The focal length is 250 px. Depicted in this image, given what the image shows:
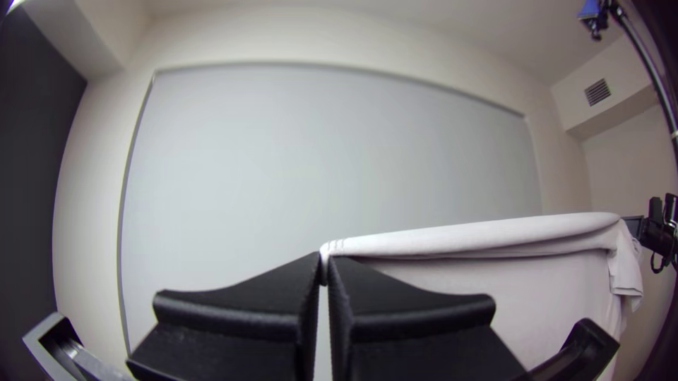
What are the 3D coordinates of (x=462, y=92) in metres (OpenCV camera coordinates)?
(0.617, -0.447, 0.889)

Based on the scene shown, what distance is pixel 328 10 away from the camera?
95.2 cm

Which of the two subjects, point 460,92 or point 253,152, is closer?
point 253,152

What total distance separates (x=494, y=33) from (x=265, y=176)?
1493 mm

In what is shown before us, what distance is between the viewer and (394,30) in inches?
37.28

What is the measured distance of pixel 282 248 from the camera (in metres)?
0.714

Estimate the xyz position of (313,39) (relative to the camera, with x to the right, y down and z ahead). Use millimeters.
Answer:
(-41, -655, 892)

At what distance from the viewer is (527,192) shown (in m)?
0.817

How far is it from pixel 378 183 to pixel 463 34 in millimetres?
1100

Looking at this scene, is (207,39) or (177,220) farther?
(207,39)

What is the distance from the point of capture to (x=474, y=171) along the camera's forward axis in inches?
31.89

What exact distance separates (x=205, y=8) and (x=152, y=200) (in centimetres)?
106.8

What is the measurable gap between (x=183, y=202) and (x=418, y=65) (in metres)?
1.075

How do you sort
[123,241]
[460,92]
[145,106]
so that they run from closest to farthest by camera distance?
1. [123,241]
2. [145,106]
3. [460,92]

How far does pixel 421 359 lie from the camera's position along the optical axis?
0.033 m

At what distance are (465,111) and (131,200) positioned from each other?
1382 millimetres

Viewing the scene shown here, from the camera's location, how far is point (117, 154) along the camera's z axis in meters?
0.734

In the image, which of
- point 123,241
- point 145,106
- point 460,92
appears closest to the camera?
point 123,241

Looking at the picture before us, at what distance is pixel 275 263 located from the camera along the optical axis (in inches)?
27.71

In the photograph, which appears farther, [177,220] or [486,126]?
[486,126]

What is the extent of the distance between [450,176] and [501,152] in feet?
1.122

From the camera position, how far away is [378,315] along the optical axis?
39 millimetres

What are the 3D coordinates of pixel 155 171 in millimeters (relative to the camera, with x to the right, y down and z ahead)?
(-615, -79, 736)
